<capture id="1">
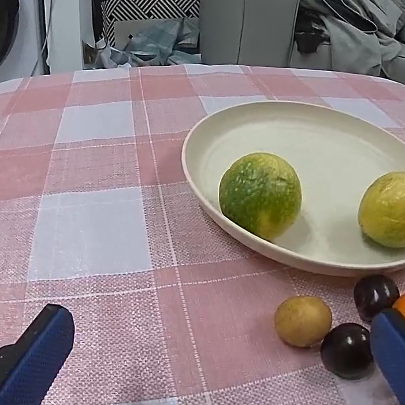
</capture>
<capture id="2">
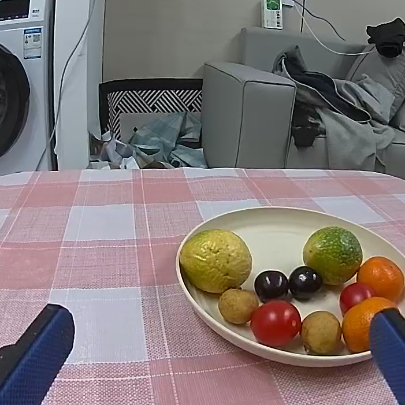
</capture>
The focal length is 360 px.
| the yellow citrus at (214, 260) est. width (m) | 0.051 |
